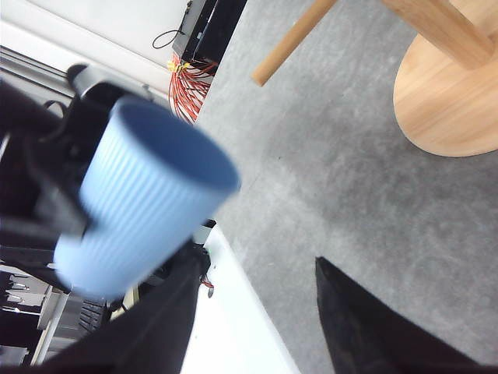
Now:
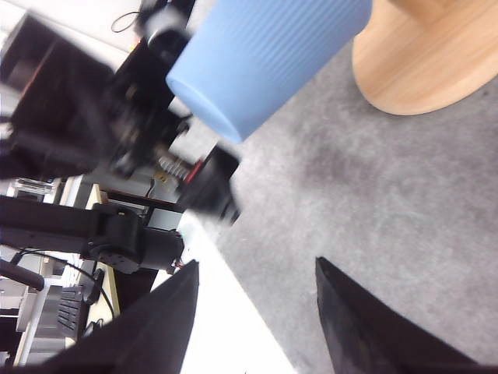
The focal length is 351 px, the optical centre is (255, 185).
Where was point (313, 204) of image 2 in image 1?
[345, 236]
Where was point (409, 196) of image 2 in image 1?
[446, 240]
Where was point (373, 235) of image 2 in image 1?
[406, 275]
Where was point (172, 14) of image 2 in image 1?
moved
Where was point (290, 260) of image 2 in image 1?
hidden
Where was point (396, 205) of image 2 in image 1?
[432, 247]
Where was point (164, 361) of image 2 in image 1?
on the gripper
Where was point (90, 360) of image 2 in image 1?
on the gripper
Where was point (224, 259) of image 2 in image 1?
[250, 282]
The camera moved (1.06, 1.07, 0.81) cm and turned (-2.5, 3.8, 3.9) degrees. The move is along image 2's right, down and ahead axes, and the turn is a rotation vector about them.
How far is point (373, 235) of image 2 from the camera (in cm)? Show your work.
In image 1: (406, 275)
Lens distortion: small
With the camera's turn undone = (406, 275) rotated by (2.5, -3.8, -3.9) degrees = (383, 247)
Parallax in y = 247 − 235 = 12 px
Pixels from centre = 247 − 185 = 62 px
Depth = (focal length × move down − pixels from centre × move ahead) / parallax = (351 × 1.07 − 62 × 0.81) / 12 = (375.57 − 50.22) / 12 = 325.35 / 12 = 27.1 cm
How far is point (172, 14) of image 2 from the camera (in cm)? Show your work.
In image 1: it moved, so can't triangulate
Depth ≈ 25.8 cm
